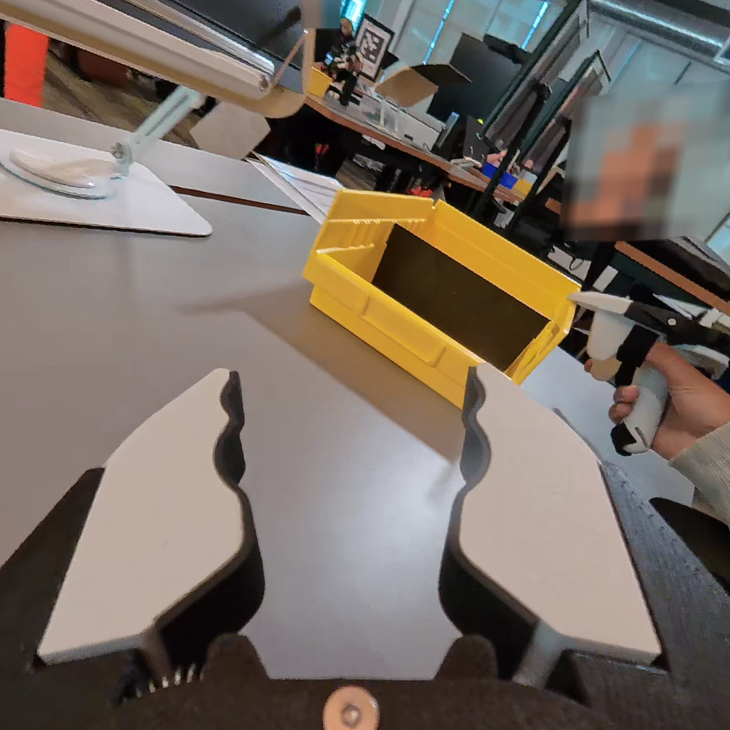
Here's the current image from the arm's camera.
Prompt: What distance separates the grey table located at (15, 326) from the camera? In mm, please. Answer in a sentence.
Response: Relative to the camera, the grey table located at (15, 326) sits at a depth of 247 millimetres.

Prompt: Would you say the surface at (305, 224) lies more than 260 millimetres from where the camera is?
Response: yep

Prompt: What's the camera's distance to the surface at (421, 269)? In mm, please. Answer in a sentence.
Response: Relative to the camera, the surface at (421, 269) sits at a depth of 518 millimetres.

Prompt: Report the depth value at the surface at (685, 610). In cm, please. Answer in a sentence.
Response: In camera coordinates, the surface at (685, 610) has a depth of 6.3 centimetres.

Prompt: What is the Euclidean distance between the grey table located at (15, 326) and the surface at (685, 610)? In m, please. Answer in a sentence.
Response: As the crow flies, the grey table located at (15, 326) to the surface at (685, 610) is 0.301 metres.

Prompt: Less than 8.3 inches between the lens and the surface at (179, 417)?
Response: yep

